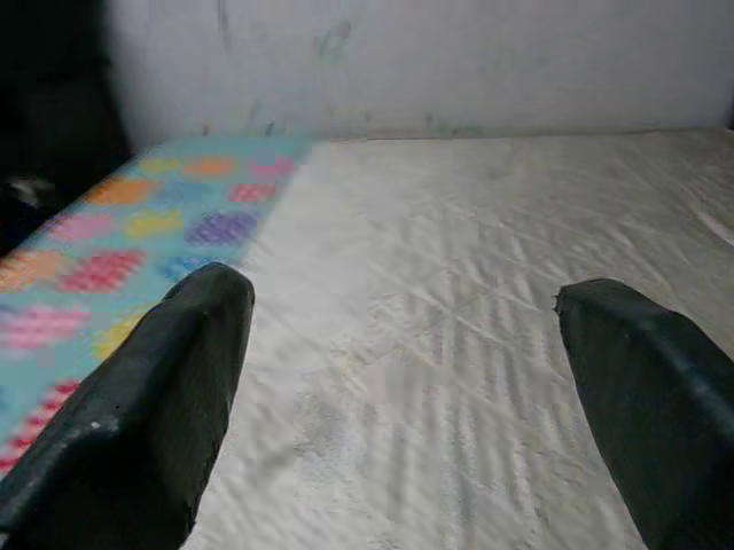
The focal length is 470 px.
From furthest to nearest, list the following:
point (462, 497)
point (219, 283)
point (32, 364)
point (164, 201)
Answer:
point (164, 201) > point (32, 364) > point (462, 497) > point (219, 283)

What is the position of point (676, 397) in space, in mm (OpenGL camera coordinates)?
(44, -18, -66)

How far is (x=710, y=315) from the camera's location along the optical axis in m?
0.68

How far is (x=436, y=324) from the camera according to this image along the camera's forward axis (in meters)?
0.69

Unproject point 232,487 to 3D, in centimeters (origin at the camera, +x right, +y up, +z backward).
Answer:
(-14.3, -23.3, -49.5)

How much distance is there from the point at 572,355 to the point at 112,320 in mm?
793

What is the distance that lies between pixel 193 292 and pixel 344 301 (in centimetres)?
67.5

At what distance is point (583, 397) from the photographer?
3.84 inches

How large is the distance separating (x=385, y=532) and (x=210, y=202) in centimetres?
86.2

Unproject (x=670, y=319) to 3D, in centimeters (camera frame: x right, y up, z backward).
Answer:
(4.9, -0.8, -7.5)

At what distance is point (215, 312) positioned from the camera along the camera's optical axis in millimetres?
78

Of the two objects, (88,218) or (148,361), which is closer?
(148,361)

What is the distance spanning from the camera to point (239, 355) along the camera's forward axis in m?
0.10

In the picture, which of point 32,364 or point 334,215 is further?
point 334,215

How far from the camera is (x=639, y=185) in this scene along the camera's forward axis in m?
1.06

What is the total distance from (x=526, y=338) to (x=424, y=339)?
143 mm

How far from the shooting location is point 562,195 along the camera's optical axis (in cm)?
103.3

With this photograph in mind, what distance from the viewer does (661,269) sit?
0.78 m

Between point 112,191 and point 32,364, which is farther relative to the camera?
point 112,191

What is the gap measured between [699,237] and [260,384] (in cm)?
82.0

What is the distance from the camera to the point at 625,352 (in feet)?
0.26

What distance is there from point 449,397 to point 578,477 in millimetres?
162

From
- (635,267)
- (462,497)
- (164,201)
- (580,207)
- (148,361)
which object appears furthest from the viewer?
(164,201)
